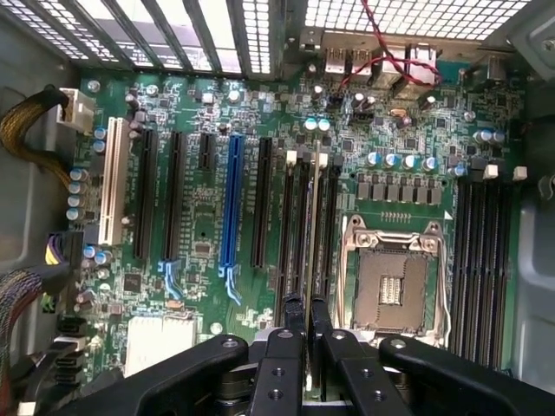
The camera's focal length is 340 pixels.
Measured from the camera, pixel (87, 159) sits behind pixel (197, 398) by 14.7 centimetres.
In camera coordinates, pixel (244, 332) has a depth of 23.9 centimetres.
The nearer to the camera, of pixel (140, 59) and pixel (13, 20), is pixel (13, 20).
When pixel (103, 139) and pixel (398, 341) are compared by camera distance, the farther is pixel (103, 139).
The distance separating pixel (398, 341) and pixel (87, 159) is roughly 23.0 centimetres.
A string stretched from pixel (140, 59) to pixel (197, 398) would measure 21.3 centimetres.
